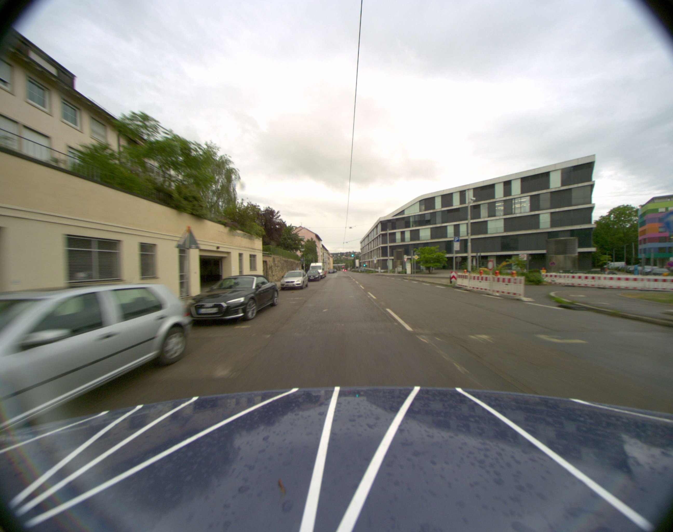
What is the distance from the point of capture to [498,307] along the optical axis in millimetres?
11418

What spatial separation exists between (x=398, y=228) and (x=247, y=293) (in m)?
60.3

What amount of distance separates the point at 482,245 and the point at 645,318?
4522 cm

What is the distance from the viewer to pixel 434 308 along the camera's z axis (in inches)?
431

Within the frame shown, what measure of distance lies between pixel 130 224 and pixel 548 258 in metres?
48.0

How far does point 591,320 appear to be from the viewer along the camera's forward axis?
8.09 metres

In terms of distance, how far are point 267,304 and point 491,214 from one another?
5381 centimetres

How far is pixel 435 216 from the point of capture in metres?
56.8

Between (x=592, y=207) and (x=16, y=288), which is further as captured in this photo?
(x=592, y=207)

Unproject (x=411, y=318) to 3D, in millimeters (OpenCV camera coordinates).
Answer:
(2798, 1876, 8933)

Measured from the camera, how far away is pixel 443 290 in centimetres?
1996

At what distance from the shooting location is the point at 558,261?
34.1 metres

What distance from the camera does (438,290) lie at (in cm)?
2061

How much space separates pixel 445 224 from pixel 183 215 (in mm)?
54930

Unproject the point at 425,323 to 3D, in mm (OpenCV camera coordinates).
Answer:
(3018, 1871, 8124)

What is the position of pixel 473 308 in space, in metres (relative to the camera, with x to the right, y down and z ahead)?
(6.24, 1.86, 10.90)

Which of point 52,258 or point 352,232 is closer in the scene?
point 52,258

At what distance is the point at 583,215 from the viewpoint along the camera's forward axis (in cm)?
3926

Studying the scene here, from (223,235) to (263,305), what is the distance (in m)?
8.87

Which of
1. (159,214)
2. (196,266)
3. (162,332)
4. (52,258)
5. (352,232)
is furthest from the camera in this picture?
(352,232)

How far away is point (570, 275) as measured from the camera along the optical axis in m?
27.2

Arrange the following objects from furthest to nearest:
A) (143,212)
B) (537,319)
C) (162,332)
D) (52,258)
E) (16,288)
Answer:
1. (143,212)
2. (537,319)
3. (52,258)
4. (16,288)
5. (162,332)
